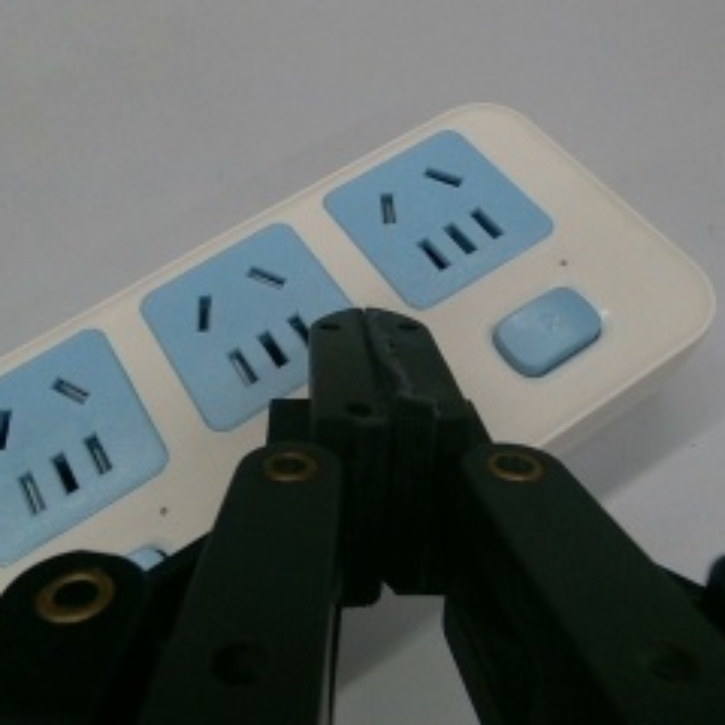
**Which has fewer pixel columns between it and the image's right edge: the power strip or the blue button near (x=551, y=327)?**
The blue button

**Suppose the image is rotated so its right edge becomes the top edge. Would the blue button near (x=551, y=327) be below or above the power strip?**
Above

